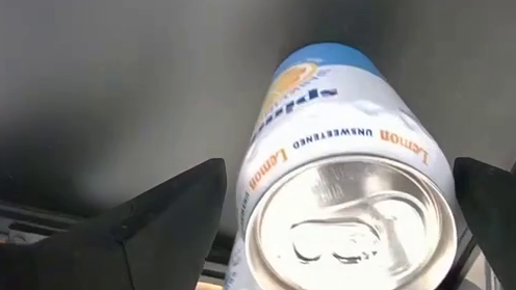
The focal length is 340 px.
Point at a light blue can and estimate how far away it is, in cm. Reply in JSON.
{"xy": [330, 184], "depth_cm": 8.7}
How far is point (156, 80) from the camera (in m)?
0.195
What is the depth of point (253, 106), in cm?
20.2
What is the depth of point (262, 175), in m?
0.090
